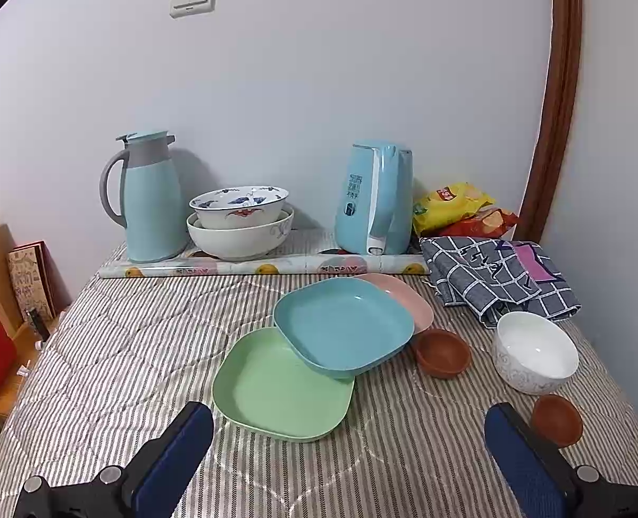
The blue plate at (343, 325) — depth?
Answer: 37.9 centimetres
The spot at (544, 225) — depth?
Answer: 68.3 centimetres
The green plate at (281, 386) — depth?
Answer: 33.5 centimetres
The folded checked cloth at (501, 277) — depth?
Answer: 49.3 centimetres
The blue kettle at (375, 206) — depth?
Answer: 53.1 centimetres
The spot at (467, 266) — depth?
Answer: 48.5 centimetres
